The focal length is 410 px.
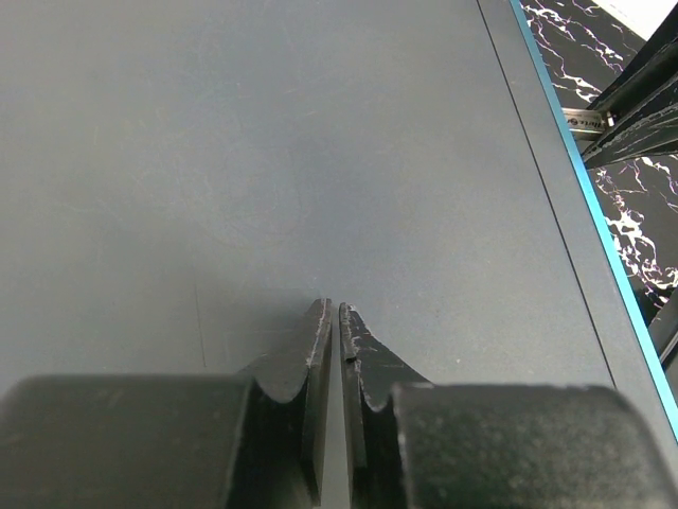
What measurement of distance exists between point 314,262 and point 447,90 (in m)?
0.100

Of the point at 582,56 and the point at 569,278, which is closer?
the point at 569,278

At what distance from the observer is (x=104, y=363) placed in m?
0.155

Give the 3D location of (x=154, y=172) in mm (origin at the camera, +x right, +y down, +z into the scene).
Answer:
(-80, -37, 176)

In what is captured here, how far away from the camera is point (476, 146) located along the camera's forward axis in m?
0.180

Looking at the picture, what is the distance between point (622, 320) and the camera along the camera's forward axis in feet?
0.529

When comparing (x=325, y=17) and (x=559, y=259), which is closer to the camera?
(x=559, y=259)

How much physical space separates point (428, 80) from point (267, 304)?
0.125m

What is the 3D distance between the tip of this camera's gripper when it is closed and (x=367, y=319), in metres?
0.017

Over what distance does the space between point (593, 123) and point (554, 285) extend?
0.106 metres

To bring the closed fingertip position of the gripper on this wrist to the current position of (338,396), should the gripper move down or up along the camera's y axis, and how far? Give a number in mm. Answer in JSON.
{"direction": "down", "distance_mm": 31}

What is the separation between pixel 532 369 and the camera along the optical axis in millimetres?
156

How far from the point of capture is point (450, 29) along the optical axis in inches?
7.72

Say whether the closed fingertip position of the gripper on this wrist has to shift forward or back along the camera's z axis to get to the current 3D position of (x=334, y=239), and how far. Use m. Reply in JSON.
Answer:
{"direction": "forward", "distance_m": 0.020}

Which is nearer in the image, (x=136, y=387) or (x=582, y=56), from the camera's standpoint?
(x=136, y=387)

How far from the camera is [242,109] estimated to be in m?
0.185

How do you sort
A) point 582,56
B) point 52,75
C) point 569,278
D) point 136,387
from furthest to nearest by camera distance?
point 582,56, point 52,75, point 569,278, point 136,387

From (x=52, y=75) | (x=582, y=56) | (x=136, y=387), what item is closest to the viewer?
(x=136, y=387)

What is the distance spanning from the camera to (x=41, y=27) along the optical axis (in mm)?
195

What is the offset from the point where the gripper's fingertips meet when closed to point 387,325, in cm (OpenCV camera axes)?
(2.0, 0.6, 1.1)

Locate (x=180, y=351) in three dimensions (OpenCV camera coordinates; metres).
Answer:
(-0.061, 0.035, 0.156)

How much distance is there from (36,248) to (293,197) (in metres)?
0.107

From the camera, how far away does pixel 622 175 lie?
1.755 ft

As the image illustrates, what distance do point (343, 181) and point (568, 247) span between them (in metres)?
0.097

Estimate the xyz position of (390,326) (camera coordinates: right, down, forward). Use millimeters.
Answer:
(19, 26, 160)

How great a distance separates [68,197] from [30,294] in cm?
4.2

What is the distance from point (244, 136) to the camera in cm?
18.1
